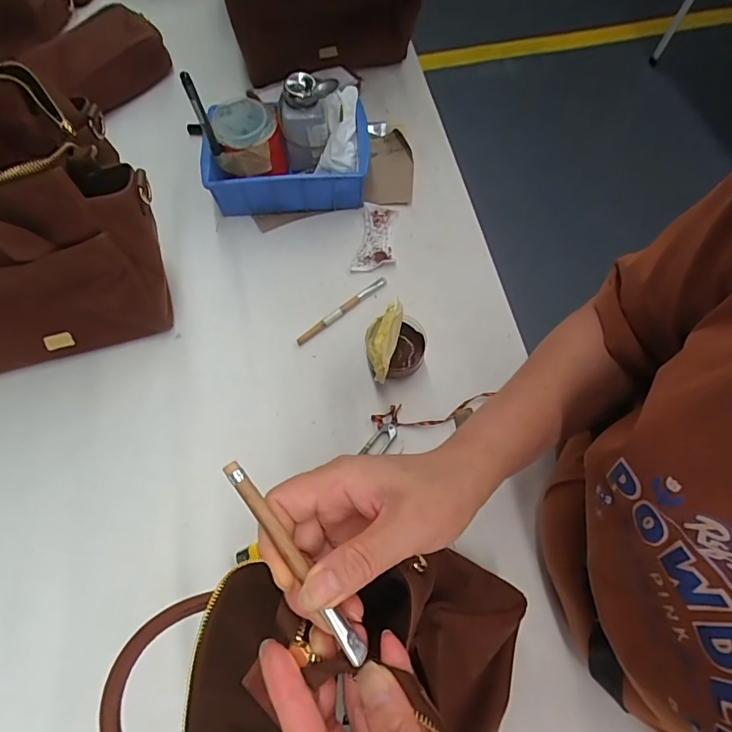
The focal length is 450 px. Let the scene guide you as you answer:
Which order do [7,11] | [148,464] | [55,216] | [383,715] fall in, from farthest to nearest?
1. [7,11]
2. [148,464]
3. [55,216]
4. [383,715]

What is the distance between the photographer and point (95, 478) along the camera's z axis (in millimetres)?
461

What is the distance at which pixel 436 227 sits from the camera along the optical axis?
58.6 centimetres

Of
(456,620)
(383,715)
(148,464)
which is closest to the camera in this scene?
(383,715)

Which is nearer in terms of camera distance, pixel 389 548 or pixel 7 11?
pixel 389 548

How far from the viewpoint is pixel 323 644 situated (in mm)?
224

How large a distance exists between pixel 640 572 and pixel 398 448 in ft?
0.841

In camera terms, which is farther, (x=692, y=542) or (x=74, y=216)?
(x=74, y=216)

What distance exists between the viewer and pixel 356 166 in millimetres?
572

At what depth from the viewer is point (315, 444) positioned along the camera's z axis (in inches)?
18.58

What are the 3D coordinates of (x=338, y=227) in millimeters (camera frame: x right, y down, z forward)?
(-35, -180, 587)

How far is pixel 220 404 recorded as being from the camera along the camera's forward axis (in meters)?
0.499

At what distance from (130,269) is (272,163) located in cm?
22.6

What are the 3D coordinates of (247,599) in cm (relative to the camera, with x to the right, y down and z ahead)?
(-7.4, 14.6, 28.2)

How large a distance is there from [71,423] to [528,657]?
50.7cm

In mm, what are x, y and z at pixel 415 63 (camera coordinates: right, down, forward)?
(75, -461, 686)

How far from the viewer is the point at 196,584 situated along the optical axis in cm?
42.8

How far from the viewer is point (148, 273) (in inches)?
18.30

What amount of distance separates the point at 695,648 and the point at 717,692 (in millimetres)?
18

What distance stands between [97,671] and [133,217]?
412 millimetres

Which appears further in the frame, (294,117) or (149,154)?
(149,154)

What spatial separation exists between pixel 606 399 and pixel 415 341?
0.214 metres

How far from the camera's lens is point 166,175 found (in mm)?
696
